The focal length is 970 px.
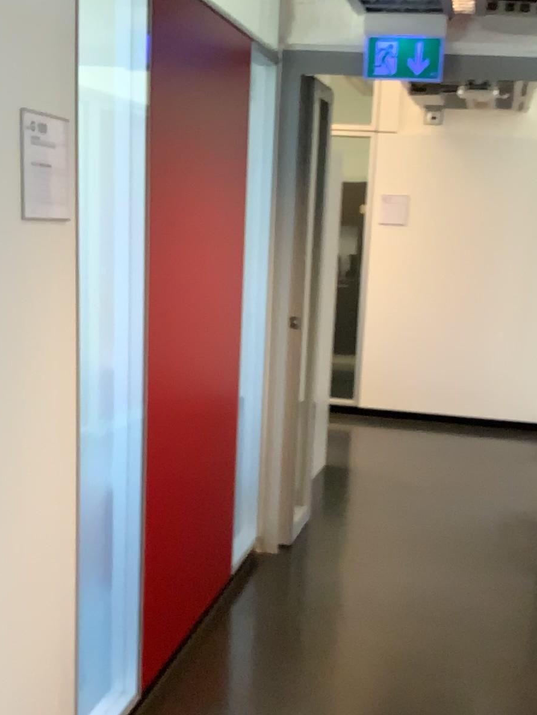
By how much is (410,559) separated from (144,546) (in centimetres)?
180

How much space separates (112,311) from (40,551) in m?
0.74

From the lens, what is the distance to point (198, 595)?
3476 mm

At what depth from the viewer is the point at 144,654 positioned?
117 inches

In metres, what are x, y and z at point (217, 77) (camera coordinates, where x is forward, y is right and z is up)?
(3.25, -0.17, 0.91)

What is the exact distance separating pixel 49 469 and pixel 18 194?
62 centimetres

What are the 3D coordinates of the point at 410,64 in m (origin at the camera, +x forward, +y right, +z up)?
(3.94, 0.57, 1.17)

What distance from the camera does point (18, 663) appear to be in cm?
210

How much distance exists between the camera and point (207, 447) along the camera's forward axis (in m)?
3.47

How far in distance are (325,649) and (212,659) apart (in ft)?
1.34

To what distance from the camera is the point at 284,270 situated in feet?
14.0

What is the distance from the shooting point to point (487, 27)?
395 cm

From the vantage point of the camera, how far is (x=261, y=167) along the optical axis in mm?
4012

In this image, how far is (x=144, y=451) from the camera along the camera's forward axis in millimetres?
2834

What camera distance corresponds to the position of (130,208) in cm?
272

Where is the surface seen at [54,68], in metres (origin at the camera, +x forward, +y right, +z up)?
(2.10, -0.45, 0.60)

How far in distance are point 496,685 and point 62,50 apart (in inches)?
93.3
